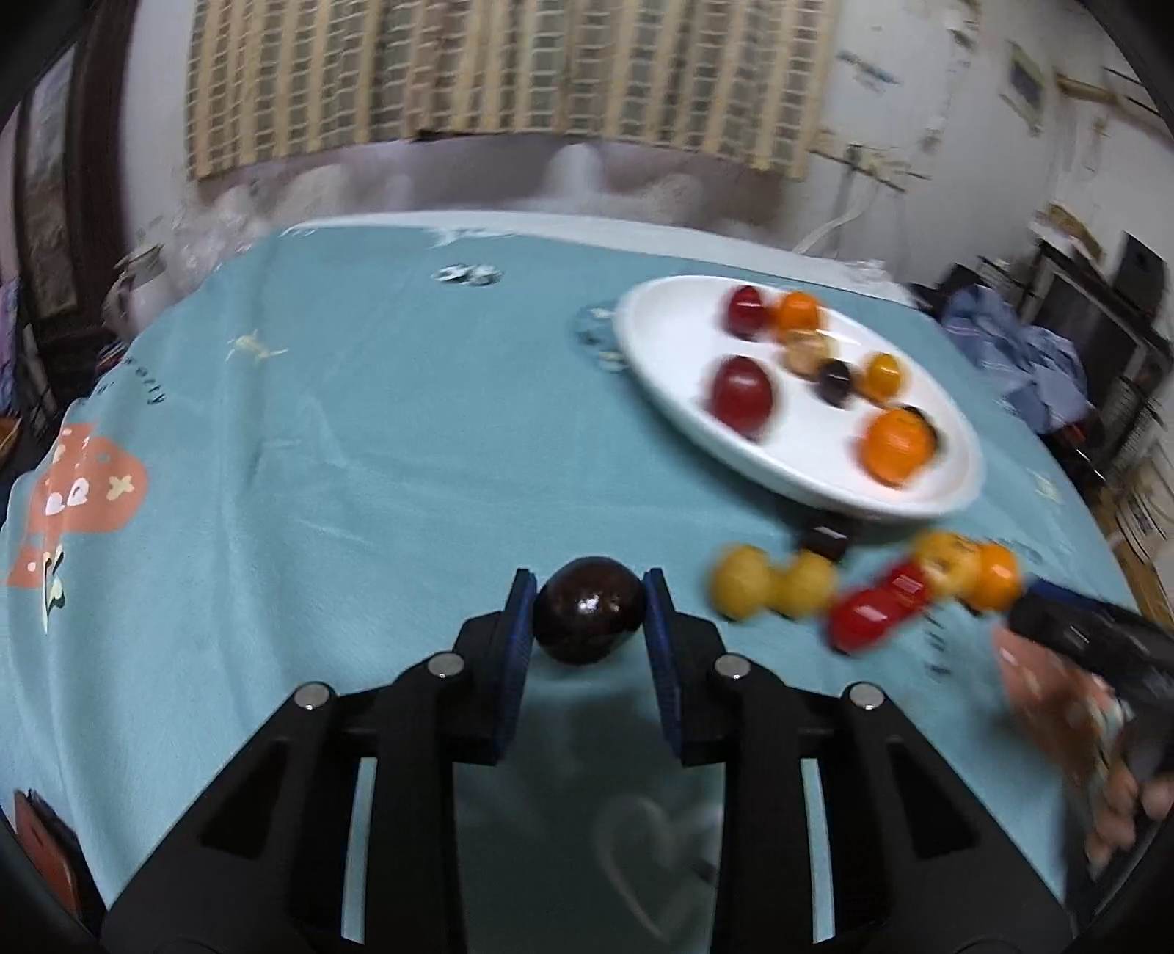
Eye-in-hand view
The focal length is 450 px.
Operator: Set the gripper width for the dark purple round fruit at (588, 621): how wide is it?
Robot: I'd say 0.030 meters.
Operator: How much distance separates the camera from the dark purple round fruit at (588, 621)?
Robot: About 0.101 meters.
